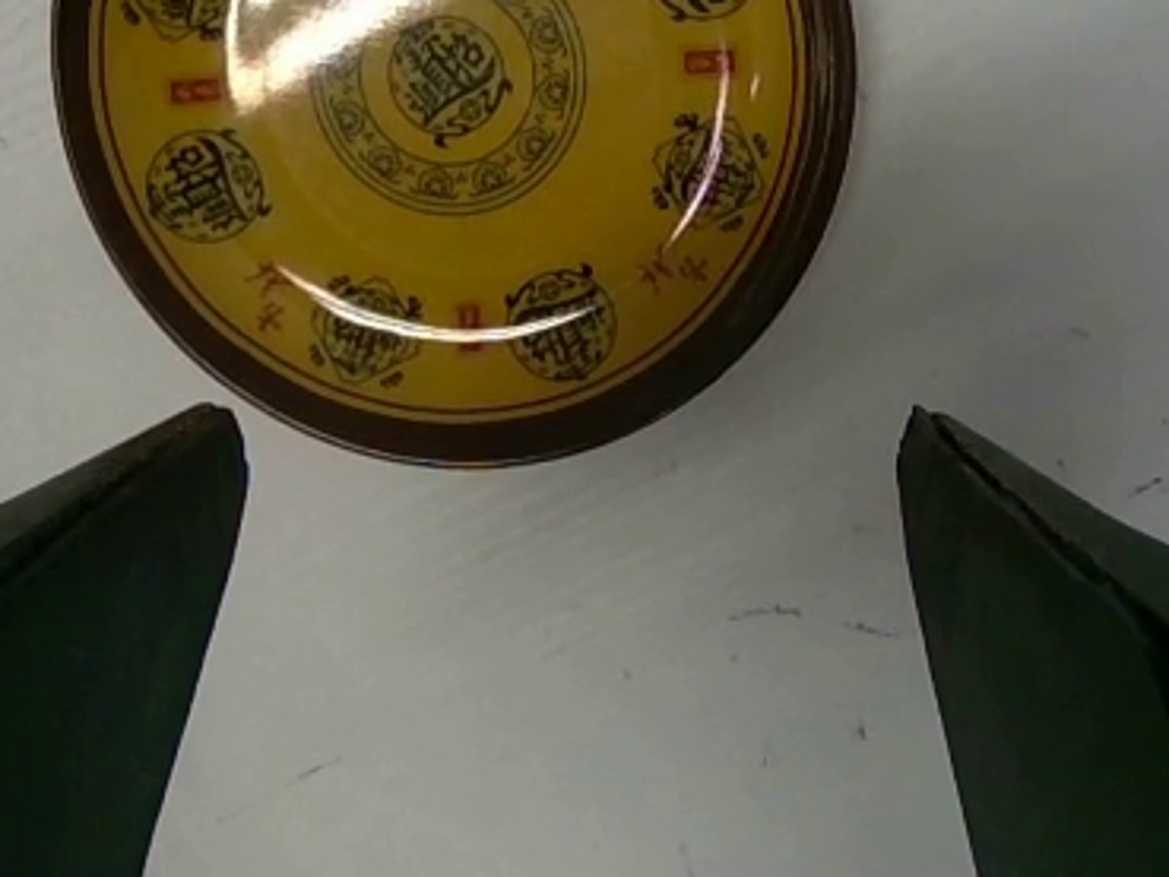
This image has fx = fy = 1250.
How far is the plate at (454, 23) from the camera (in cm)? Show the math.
Physical size ≈ 15.0 cm
Edge pixels: (55, 55), (853, 55)
Size in the image = 853 - 55 = 798 px
Distance = focal length · physical size / size in the image = 1250 · 15.0 / 798 = 23.5 cm
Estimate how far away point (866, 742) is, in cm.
27.7
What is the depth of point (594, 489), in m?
0.27
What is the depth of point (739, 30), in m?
0.23
